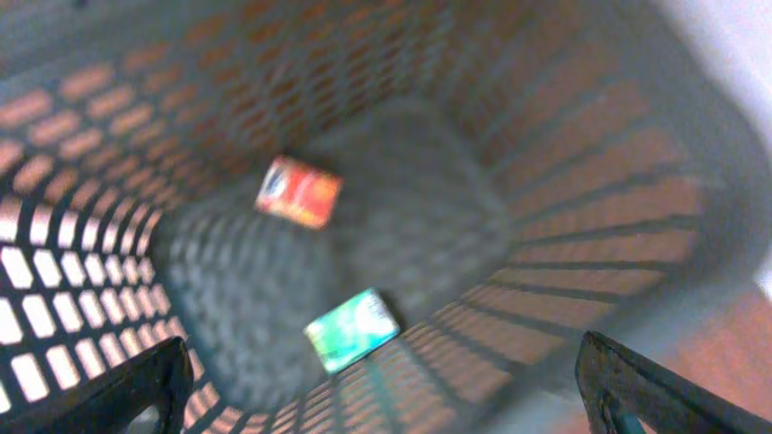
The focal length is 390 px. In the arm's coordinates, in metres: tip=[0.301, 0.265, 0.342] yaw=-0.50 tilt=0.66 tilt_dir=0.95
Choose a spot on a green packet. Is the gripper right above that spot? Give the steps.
Green packet: pixel (357, 327)
Going straight down, the gripper lands at: (355, 311)
Error right in the picture ≈ 0.002 m
Error up in the picture ≈ -0.015 m
Picture right, in the arm's axes = (cos(yaw), sin(yaw)) = (cos(-0.50), sin(-0.50)) = (0.878, -0.479)
Picture up, in the arm's axes = (-sin(yaw), cos(yaw)) = (0.479, 0.878)
Move = error right * picture right + error up * picture up = 0.002 * (0.878, -0.479) + (-0.015) * (0.479, 0.878) = (-0.005, -0.014) m
New position = tip + move = (0.301, 0.265) + (-0.005, -0.014) = (0.296, 0.251) m
Distance to move = sqrt((-0.005)^2 + (-0.014)^2) = 0.015 m
Lined up (within 0.02 m)? 0.015 < 0.02, so yes
